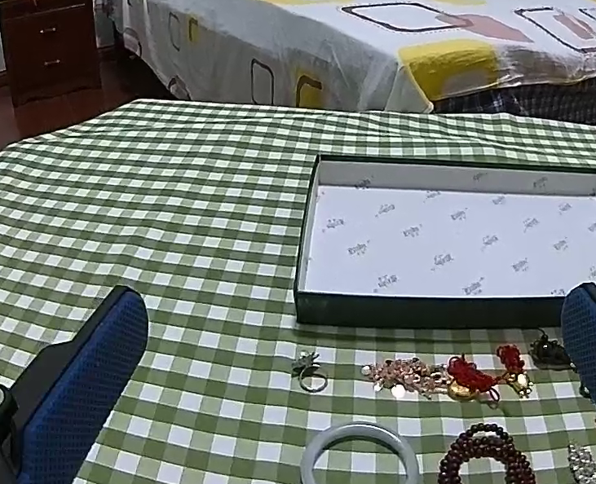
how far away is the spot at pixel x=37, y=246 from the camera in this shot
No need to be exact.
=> 452 mm
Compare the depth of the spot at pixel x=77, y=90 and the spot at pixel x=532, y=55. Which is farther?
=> The spot at pixel x=77, y=90
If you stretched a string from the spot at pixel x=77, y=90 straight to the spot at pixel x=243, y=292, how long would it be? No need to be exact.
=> 2061 mm
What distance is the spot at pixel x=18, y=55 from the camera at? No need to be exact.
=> 1844 mm
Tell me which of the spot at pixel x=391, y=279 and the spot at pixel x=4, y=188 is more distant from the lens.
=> The spot at pixel x=4, y=188
